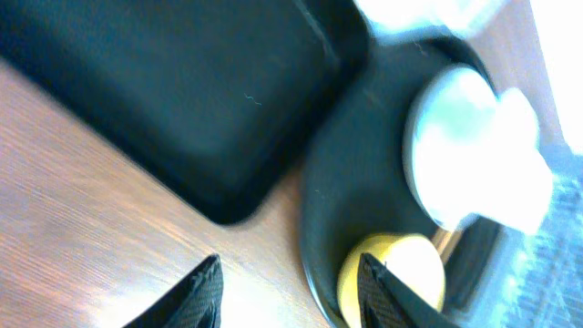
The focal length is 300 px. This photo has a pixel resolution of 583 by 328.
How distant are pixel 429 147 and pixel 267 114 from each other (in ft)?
0.66

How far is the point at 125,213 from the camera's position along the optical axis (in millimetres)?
187

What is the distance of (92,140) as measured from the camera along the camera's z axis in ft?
0.57

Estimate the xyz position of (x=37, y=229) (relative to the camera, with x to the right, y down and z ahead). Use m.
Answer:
(-0.143, 0.036, 0.164)

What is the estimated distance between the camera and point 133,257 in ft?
0.63

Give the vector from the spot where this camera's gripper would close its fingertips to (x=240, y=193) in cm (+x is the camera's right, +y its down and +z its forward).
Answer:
(-3.8, -1.1, 13.2)

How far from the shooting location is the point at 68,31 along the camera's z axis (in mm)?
162

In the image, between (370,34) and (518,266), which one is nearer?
(370,34)

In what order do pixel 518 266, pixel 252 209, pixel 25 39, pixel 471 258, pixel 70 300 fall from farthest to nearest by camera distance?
pixel 518 266 → pixel 471 258 → pixel 252 209 → pixel 70 300 → pixel 25 39

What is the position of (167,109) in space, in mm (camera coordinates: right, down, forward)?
(-82, -36, 193)

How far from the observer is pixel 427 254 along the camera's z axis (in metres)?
0.30

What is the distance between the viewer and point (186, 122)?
200 mm

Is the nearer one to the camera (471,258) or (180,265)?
(180,265)

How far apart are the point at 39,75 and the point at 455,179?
1.245 ft

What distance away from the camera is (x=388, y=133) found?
310 mm

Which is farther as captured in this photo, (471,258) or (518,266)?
(518,266)

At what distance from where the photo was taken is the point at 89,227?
177 mm

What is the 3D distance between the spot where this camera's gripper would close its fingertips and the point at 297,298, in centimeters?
19.4

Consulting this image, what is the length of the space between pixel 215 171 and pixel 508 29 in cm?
48.2

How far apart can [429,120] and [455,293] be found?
26.0 cm

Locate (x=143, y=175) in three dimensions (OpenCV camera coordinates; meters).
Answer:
(-0.096, 0.007, 0.190)

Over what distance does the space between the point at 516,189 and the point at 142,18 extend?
371 mm

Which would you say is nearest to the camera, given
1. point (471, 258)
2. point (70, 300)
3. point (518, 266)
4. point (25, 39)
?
point (25, 39)

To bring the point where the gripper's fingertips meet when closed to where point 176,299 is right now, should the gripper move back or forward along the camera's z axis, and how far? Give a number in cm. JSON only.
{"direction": "back", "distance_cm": 3.0}

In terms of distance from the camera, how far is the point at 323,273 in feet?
0.91

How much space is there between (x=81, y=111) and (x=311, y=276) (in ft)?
0.69

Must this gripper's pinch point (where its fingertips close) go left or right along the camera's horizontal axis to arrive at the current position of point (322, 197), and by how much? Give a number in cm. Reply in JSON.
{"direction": "right", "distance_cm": 2.8}
